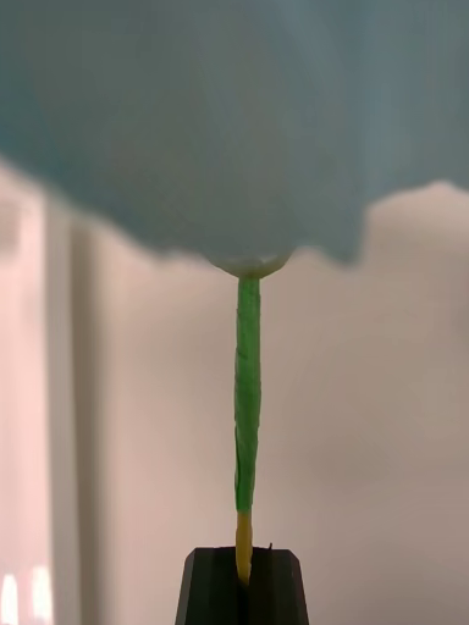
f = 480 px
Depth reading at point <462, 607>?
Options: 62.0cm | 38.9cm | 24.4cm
24.4cm
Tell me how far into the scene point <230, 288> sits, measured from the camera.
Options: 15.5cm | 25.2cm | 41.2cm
25.2cm
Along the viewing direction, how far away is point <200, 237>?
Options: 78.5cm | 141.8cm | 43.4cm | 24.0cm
24.0cm
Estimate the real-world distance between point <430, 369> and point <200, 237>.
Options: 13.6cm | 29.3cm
13.6cm
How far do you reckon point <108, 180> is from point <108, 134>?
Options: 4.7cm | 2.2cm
2.2cm
